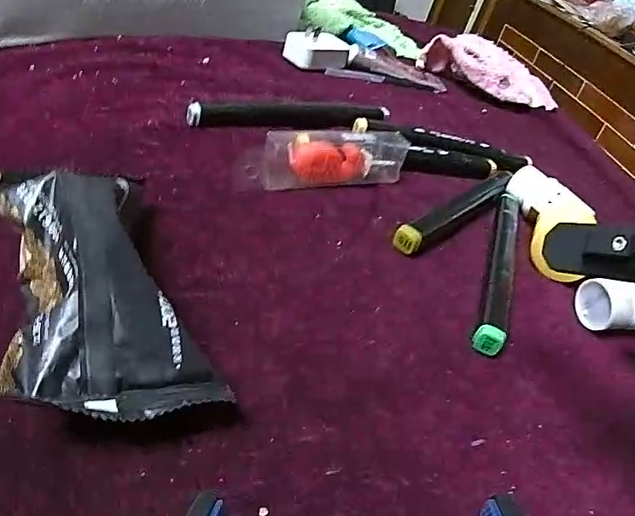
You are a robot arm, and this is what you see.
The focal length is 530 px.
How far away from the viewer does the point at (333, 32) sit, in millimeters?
Around 519 mm.

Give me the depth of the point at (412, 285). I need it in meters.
It's about 0.249 m away.

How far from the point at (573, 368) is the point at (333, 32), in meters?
Straight line: 0.424 m.

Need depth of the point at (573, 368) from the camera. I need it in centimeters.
Roughly 23.4 cm from the viewpoint.

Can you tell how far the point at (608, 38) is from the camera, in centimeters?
Somewhere near 96.4 cm.

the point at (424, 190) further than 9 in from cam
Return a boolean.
true

